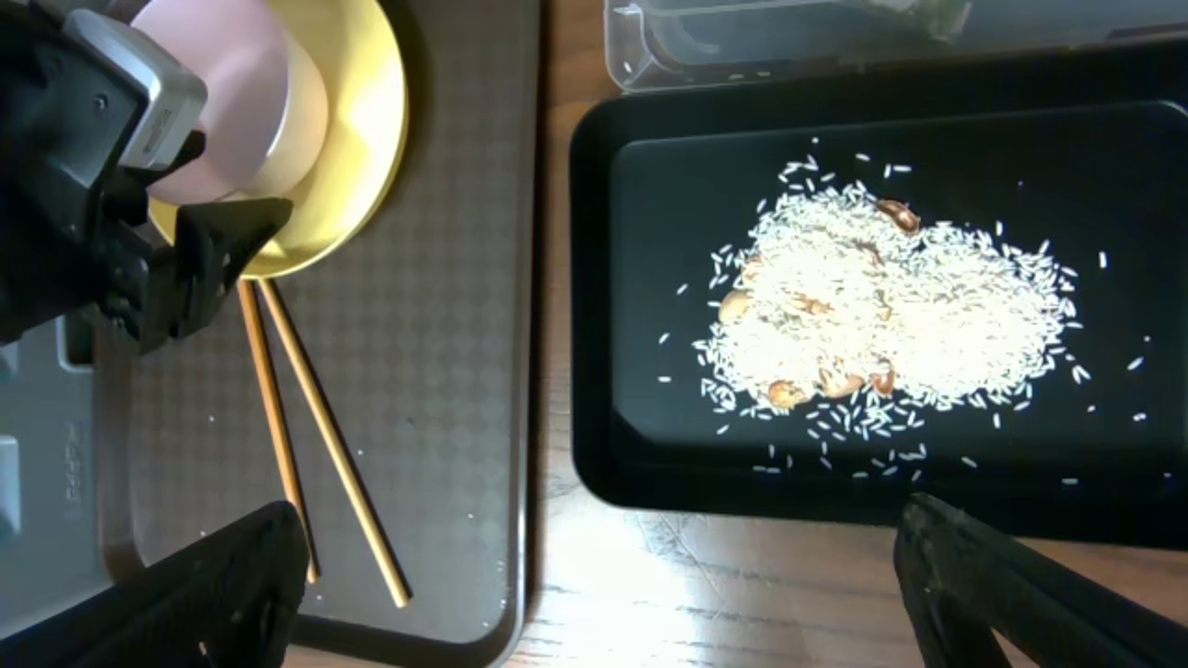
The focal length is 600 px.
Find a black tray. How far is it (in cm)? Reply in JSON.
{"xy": [1042, 140], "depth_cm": 25.8}
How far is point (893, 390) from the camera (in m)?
0.277
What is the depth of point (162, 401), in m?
0.391
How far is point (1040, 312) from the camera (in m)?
0.261
